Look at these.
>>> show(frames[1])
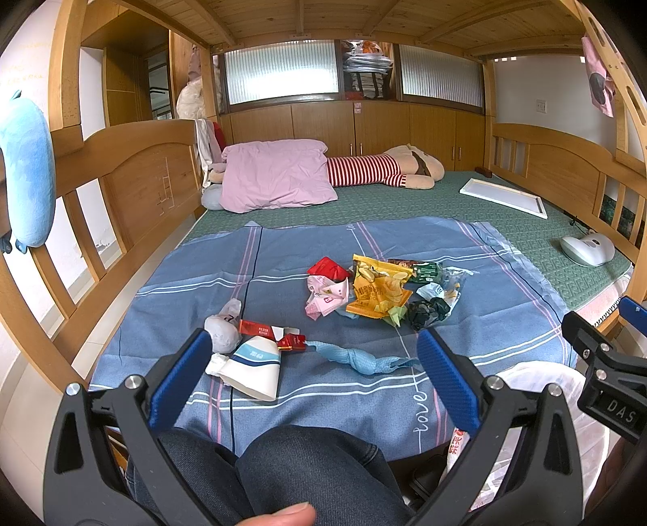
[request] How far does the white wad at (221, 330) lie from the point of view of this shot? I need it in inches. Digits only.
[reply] 14
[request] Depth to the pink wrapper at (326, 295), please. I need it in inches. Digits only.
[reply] 17
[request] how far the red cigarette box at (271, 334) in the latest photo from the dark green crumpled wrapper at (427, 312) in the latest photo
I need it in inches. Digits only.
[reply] 10
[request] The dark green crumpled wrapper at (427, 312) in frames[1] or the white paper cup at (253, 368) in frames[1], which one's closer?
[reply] white paper cup
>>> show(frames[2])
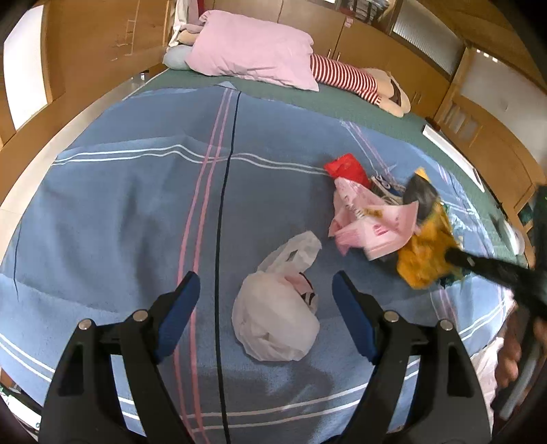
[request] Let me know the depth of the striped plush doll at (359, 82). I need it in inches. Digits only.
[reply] 31
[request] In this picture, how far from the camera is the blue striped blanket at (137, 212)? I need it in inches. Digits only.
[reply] 8
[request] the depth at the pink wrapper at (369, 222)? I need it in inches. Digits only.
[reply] 8
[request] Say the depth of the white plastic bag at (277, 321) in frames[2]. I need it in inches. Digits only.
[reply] 5
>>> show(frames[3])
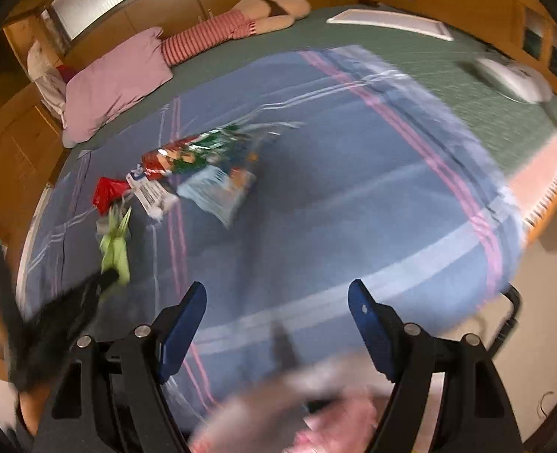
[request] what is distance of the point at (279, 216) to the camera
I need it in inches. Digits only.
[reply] 9
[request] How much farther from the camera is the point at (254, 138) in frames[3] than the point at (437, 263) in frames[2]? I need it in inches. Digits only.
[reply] 6
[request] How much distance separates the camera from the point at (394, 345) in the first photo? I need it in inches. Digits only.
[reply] 15
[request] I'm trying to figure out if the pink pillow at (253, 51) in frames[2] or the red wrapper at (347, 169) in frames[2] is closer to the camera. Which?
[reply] red wrapper
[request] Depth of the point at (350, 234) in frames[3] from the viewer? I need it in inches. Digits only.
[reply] 8
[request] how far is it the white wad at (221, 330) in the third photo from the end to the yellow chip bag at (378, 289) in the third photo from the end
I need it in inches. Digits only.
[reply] 11
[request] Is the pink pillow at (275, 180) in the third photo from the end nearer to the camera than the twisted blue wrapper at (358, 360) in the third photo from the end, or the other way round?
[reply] twisted blue wrapper
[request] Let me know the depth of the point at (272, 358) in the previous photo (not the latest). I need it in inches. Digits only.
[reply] 5
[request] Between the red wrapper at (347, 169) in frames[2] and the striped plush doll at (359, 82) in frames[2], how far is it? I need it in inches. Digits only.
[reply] 34
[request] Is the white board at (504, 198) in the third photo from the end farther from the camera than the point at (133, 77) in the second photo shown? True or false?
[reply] True
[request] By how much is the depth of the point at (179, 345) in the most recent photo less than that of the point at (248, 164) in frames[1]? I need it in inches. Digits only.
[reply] 38
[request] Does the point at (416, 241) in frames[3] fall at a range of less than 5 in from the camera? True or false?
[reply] False
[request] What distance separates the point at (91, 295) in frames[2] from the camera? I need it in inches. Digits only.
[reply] 5
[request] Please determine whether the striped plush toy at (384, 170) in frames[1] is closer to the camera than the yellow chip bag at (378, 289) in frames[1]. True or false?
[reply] False
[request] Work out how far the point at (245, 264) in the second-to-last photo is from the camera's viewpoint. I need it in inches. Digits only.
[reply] 8
